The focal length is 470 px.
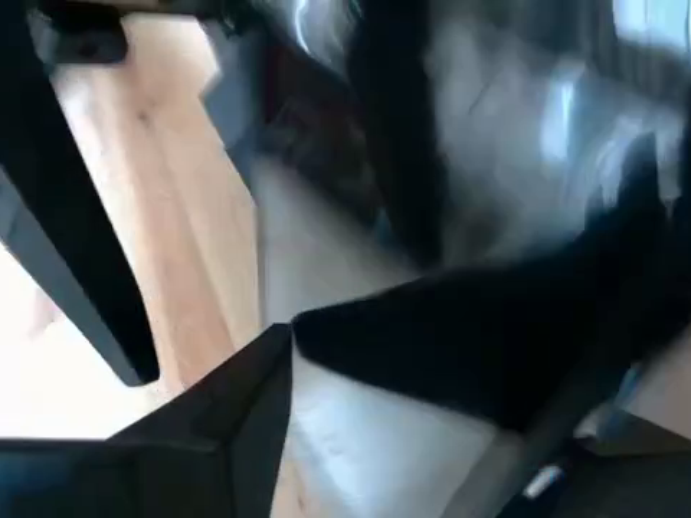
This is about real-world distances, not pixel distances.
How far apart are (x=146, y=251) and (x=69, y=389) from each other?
0.268ft

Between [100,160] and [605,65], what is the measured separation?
31.5cm

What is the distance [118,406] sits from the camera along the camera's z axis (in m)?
0.21

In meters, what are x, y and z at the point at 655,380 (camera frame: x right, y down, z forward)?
(0.074, 0.029, 0.114)

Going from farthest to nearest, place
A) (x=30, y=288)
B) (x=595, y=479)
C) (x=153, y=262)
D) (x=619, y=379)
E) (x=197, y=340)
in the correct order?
1. (x=30, y=288)
2. (x=153, y=262)
3. (x=197, y=340)
4. (x=619, y=379)
5. (x=595, y=479)

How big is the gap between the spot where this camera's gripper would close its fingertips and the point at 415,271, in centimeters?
5.4

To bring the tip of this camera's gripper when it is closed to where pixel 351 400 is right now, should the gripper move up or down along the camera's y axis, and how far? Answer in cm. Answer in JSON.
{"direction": "down", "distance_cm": 2.6}

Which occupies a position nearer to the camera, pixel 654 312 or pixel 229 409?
pixel 229 409

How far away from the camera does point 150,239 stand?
253 mm

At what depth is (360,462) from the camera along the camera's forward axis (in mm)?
142

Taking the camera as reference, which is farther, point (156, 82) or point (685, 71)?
point (156, 82)

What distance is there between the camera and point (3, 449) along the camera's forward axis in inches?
1.31

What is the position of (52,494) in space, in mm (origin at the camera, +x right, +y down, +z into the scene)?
(-23, 18, 35)

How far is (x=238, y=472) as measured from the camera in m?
0.06

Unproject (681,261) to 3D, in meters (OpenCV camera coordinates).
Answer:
(0.087, 0.001, 0.124)

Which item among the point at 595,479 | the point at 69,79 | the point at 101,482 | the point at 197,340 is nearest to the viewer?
the point at 101,482

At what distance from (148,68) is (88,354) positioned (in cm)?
23.0

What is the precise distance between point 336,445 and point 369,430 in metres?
0.01

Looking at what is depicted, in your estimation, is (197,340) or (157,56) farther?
(157,56)

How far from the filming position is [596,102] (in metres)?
0.15

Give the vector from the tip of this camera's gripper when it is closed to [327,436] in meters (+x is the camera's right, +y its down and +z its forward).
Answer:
(-0.011, 0.038, 0.041)

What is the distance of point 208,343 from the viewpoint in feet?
0.65

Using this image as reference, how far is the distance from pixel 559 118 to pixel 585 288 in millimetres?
59

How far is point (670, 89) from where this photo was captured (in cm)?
14.1

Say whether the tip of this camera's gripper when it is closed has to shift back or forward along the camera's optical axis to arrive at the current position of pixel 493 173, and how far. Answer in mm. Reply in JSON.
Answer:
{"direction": "forward", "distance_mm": 49}

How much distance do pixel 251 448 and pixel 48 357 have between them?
0.25 m

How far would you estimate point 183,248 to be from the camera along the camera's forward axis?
234 millimetres
